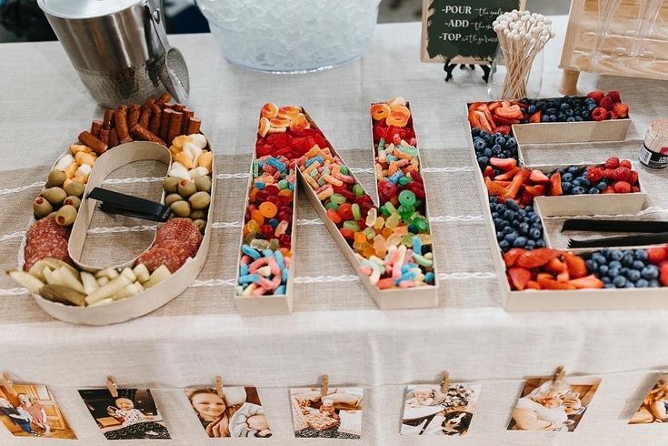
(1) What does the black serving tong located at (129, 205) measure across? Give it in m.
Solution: approximately 0.023 metres
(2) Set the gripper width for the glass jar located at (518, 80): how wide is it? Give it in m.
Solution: approximately 0.072 metres
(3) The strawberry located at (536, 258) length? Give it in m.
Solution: approximately 0.046 metres
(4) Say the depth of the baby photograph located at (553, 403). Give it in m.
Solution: approximately 0.997 metres
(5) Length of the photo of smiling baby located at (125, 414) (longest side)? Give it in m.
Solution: approximately 0.110 metres
